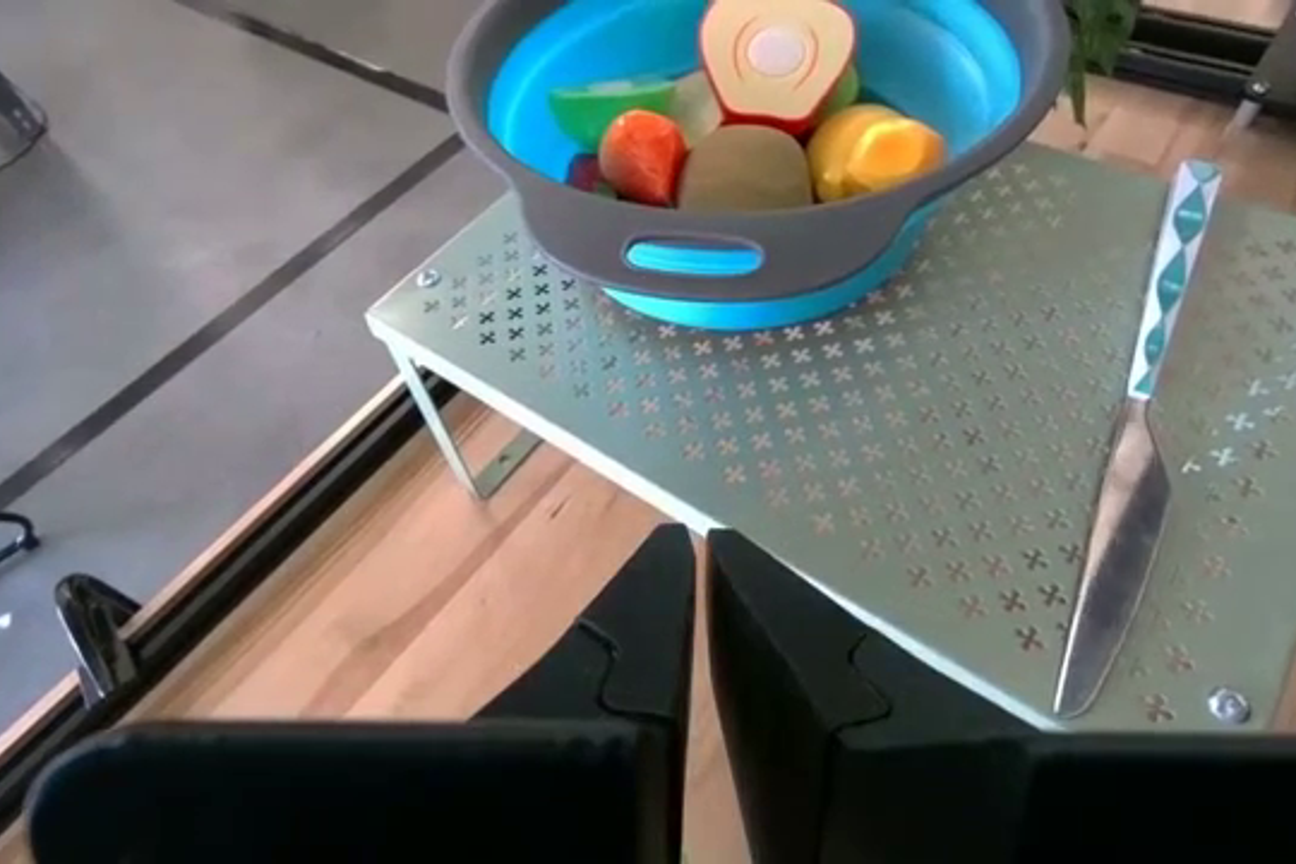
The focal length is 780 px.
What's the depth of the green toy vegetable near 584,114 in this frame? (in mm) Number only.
284

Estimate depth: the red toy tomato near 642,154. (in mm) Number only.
268

